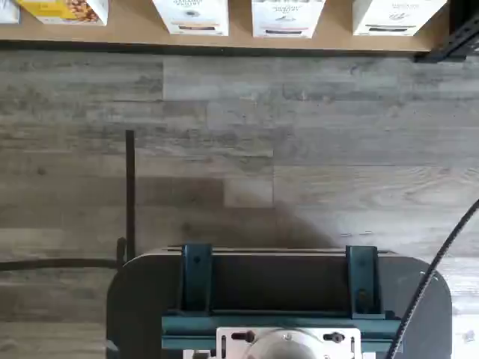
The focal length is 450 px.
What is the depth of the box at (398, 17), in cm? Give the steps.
Physical size ≈ 13.9 cm
Edges: (353, 17), (430, 17)
Size in the image = 430 − 353 = 77 px
Depth = focal length × physical size / size in the image = 450 × 13.9 / 77 = 81.2 cm
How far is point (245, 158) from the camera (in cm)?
99.5
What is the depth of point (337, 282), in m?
0.628
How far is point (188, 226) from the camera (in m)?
1.002
